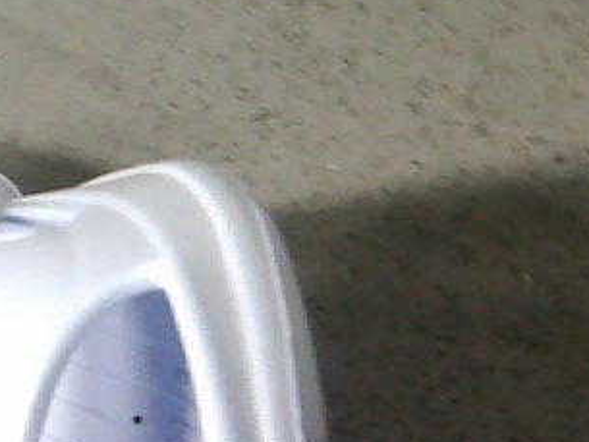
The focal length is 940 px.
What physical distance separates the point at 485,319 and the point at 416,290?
0.027 m

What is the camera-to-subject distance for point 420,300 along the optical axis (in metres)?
0.274

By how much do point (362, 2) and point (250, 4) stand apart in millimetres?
63

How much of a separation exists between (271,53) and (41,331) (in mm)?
247

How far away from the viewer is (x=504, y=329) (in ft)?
0.822

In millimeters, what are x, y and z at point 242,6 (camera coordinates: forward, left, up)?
(381, 21, 85)

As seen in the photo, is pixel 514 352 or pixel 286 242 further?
pixel 286 242

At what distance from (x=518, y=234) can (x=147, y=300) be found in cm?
13.6

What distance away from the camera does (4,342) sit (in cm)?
12.9

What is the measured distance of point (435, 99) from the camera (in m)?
0.292

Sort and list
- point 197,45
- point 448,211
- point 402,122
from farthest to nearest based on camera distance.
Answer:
point 197,45 → point 402,122 → point 448,211

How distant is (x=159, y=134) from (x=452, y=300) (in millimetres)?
178

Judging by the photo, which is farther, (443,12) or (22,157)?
(22,157)

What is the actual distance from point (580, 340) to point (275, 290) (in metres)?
0.143

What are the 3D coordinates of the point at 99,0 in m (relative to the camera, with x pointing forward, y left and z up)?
(0.469, 0.095, 0.107)

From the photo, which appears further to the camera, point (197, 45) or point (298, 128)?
point (197, 45)

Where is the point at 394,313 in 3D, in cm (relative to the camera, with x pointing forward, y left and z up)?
(27.9, -3.0, -2.7)

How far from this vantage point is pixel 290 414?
10.3cm

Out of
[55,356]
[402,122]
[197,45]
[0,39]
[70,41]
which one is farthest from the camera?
[0,39]

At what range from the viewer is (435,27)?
30.1 cm

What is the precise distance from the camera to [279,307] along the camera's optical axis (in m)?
0.111

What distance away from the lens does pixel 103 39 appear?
17.95 inches

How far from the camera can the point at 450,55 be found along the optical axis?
0.962 feet
